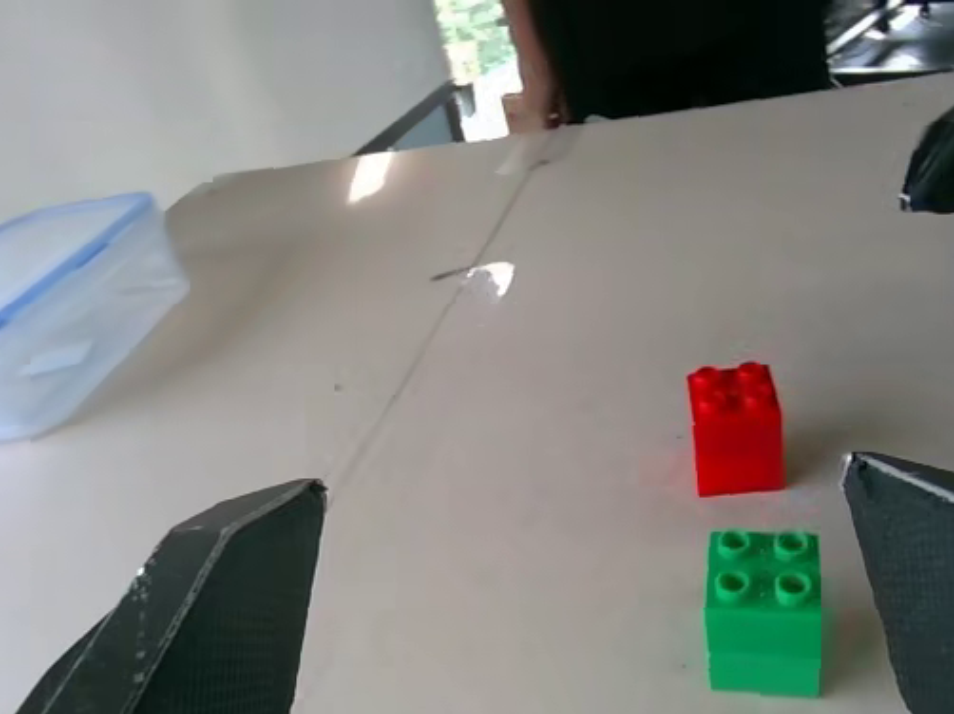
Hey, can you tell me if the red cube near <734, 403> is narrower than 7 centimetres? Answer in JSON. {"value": true}
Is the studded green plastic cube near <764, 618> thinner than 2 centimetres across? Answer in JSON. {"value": false}
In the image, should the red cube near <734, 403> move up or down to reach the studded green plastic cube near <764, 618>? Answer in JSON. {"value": "down"}
